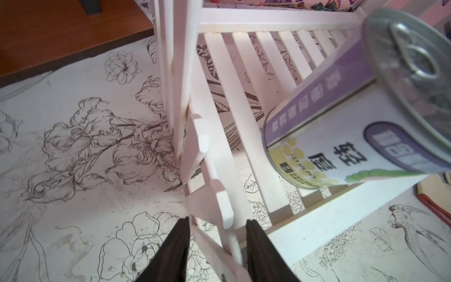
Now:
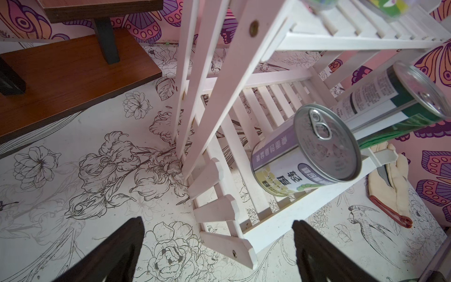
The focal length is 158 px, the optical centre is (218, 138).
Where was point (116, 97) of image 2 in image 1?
[97, 56]
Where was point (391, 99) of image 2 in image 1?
out of view
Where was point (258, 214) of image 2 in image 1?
[271, 215]
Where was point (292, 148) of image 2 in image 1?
[357, 89]
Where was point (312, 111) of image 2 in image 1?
[395, 25]
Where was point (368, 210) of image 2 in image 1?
[415, 212]
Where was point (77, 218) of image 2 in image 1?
[37, 202]
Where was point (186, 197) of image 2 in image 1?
[178, 182]
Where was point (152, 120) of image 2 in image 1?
[140, 86]
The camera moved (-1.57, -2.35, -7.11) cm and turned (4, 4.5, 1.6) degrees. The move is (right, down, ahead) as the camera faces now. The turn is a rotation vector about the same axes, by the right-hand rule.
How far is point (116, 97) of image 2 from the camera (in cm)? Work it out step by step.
In image 1: (97, 56)
Lens distortion: small, but non-square pixels can throw off triangulation
Depth by eye ≈ 32.4 cm
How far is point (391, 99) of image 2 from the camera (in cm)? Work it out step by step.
In image 1: out of view, so can't triangulate
Depth by eye ≈ 16.9 cm
